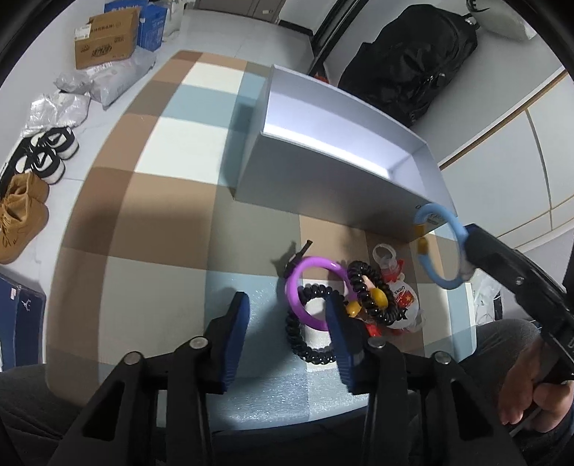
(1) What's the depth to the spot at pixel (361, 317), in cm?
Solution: 15.3
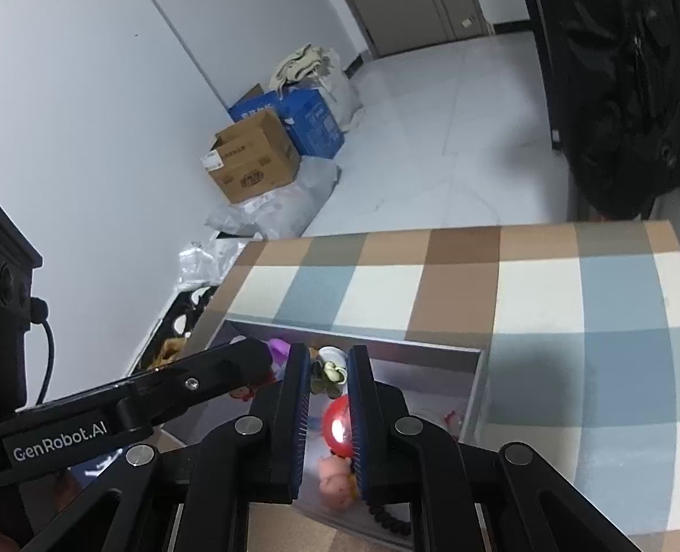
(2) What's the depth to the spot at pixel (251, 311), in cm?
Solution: 34.2
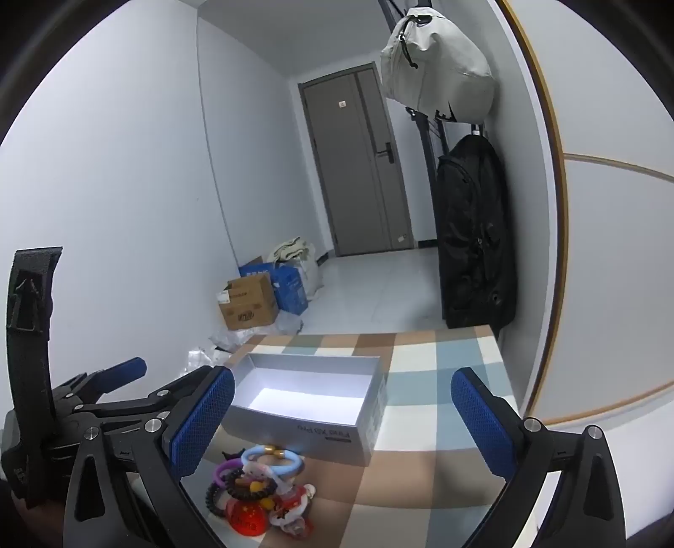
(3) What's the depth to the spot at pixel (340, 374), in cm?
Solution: 29.4
